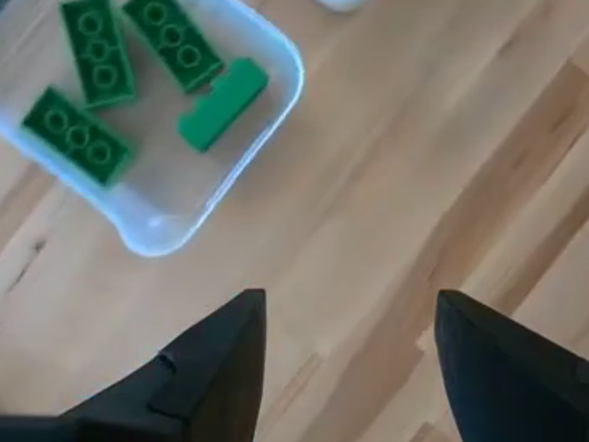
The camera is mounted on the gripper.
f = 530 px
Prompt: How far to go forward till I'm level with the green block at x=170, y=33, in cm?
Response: 24.8cm

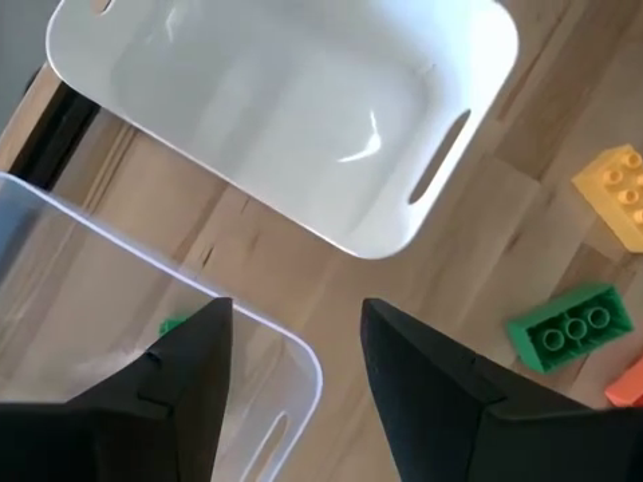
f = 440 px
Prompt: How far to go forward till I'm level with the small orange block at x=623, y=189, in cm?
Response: 17.1cm

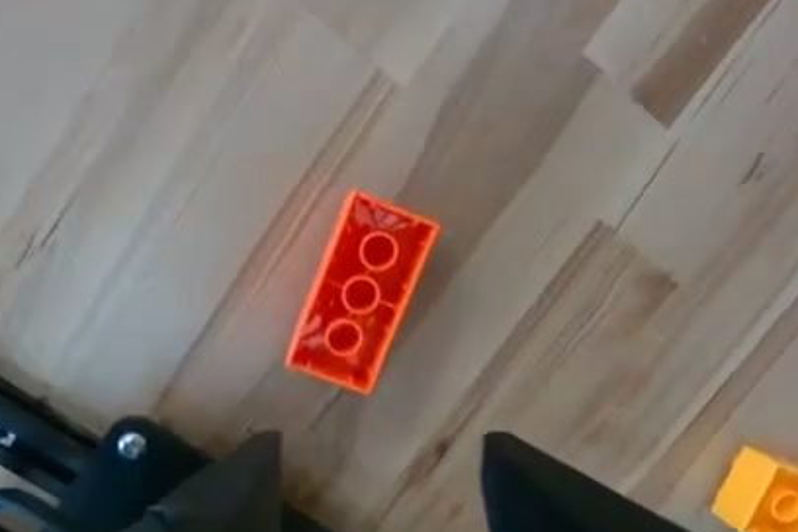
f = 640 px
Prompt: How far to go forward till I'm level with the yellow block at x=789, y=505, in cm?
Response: 12.4cm

